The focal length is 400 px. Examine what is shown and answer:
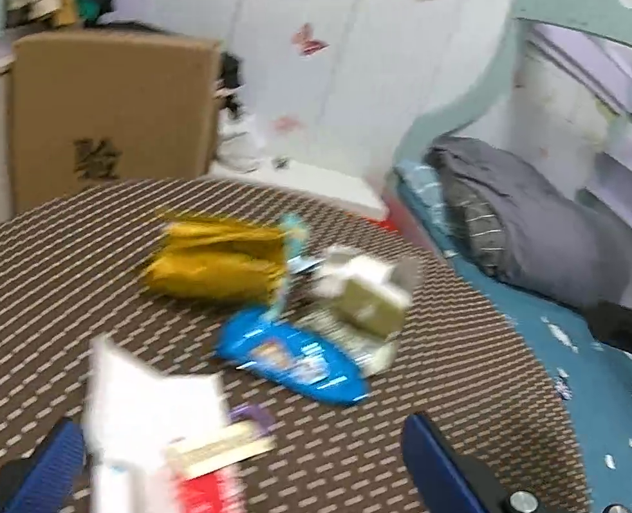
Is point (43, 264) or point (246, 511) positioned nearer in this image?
point (246, 511)

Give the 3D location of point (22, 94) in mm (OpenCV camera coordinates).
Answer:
(-589, -374, 619)

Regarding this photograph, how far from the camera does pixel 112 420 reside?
0.148m

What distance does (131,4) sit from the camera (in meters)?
1.089

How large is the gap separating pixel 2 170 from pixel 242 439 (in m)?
0.879

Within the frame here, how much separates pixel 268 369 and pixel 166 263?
0.094 m

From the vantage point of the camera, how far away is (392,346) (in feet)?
0.928

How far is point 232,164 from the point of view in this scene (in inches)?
51.52

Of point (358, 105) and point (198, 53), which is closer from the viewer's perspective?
point (198, 53)

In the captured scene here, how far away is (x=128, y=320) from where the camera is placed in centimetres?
23.7

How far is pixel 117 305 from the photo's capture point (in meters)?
0.244

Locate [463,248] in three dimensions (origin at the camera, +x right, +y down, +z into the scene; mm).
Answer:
(491, -37, 1257)

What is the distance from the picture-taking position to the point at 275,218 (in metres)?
0.420

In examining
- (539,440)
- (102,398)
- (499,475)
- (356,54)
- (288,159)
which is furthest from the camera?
(288,159)

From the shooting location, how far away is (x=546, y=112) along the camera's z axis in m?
1.583

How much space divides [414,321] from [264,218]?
0.185 metres

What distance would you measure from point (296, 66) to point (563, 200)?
1.175 m
